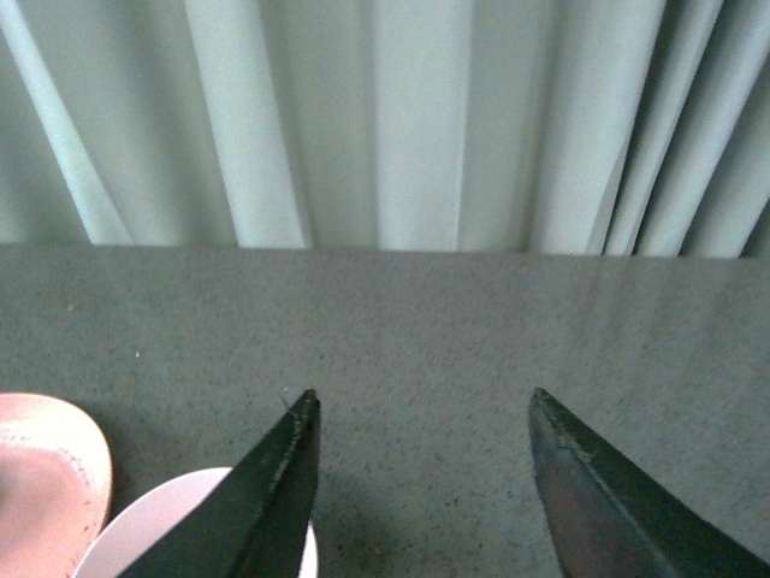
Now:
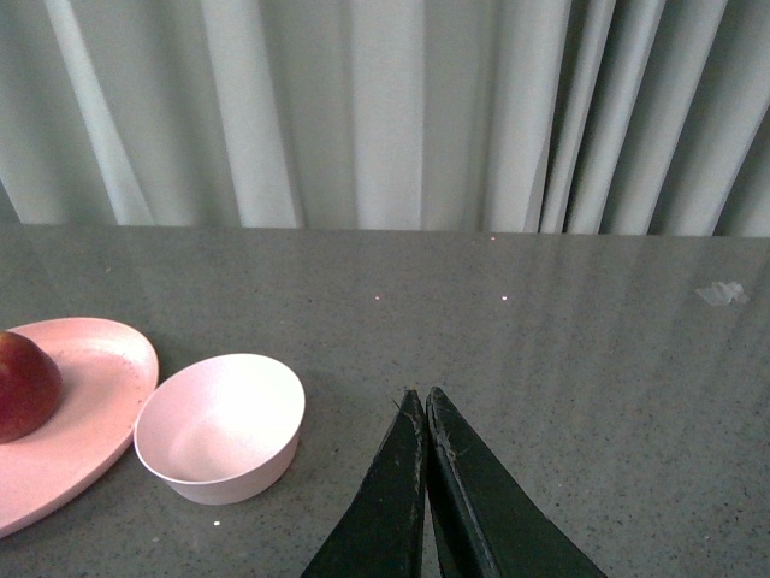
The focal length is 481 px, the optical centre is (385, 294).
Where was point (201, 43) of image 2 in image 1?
[180, 19]
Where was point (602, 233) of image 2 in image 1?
[682, 255]
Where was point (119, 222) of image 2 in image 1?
[91, 240]
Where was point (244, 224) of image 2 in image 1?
[241, 243]
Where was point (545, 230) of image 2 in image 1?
[612, 252]
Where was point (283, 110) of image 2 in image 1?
[286, 104]
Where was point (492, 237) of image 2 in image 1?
[548, 261]
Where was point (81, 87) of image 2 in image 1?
[29, 76]
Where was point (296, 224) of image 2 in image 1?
[304, 244]
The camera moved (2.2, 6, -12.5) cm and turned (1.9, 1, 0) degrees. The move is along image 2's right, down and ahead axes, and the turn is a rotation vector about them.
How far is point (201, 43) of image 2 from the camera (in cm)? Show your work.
In image 1: (180, 19)
Lens distortion: small
Without the rotation = (180, 19) rotated by (-1.9, -1, 0) degrees = (174, 38)
Disparity in x = 174 - 201 = -27 px
Pixels from centre = 174 - 385 = -211 px
Depth = (focal length * move right - pixels from centre * move ahead) / disparity = (481 * 2.2 - (-211) * (-12.5)) / (-27) = (1058.2 - 2637.5) / (-27) = -1579.3 / (-27) = 58.5 cm
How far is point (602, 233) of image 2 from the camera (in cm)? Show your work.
In image 1: (682, 255)
Lens distortion: small
Without the rotation = (682, 255) rotated by (-1.9, -1, 0) degrees = (670, 271)
Disparity in x = 670 - 602 = 68 px
Pixels from centre = 670 - 385 = 285 px
Depth = (focal length * move right - pixels from centre * move ahead) / disparity = (481 * 2.2 - 285 * (-12.5)) / 68 = (1058.2 - (-3562.5)) / 68 = 4620.7 / 68 = 68.0 cm
